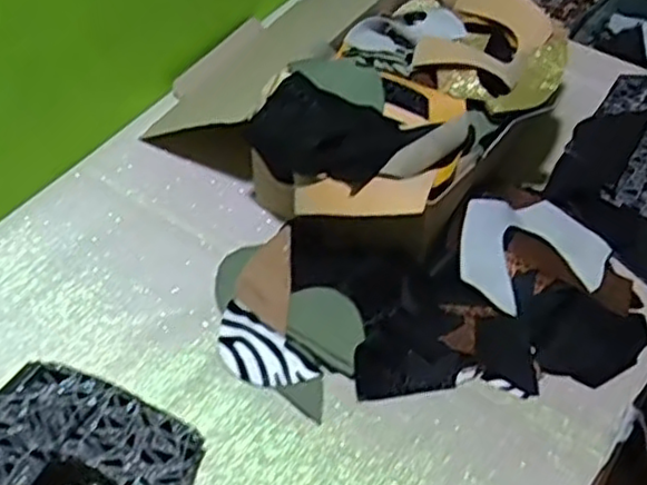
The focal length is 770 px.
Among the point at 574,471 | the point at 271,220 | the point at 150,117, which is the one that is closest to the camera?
the point at 574,471

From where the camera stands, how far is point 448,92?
2.402 feet

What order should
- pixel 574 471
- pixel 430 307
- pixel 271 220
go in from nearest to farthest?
pixel 574 471 → pixel 430 307 → pixel 271 220

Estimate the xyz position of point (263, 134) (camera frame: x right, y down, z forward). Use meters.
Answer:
(-0.053, -0.095, 0.677)

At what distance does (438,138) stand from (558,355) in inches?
8.67

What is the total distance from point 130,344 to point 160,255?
0.318 ft

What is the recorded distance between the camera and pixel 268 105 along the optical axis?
698 mm

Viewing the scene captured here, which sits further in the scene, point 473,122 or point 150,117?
point 150,117

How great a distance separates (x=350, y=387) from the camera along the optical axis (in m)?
0.657

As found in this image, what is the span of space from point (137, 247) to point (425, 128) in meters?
0.302

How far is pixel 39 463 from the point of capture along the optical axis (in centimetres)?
55.1

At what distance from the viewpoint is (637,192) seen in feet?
2.589

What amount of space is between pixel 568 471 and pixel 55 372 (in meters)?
0.406

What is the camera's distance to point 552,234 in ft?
2.439

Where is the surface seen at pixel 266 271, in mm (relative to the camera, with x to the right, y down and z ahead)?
(-53, 27, 720)

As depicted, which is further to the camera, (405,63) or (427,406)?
(405,63)

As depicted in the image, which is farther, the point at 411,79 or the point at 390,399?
the point at 411,79

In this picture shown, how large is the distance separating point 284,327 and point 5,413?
23.7 centimetres

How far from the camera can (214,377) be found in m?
0.664

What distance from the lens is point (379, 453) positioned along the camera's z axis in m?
0.624

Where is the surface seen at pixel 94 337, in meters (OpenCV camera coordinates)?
(-0.206, 0.085, 0.703)

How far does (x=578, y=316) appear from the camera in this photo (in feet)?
2.245

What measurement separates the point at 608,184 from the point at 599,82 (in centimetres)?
13.1
